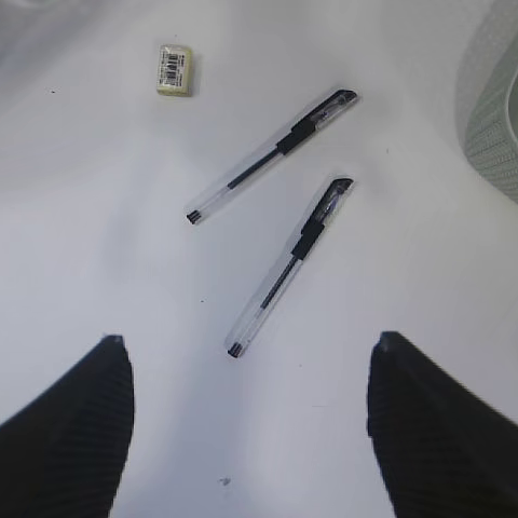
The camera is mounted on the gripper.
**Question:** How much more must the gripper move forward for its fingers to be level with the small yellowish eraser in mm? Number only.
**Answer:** 299

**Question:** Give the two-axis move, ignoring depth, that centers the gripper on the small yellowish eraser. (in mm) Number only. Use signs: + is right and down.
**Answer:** [-46, -30]

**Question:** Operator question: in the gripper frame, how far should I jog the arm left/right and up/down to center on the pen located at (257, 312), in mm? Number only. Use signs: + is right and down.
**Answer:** [10, 130]

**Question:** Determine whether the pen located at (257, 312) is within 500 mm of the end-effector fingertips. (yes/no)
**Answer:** Yes.

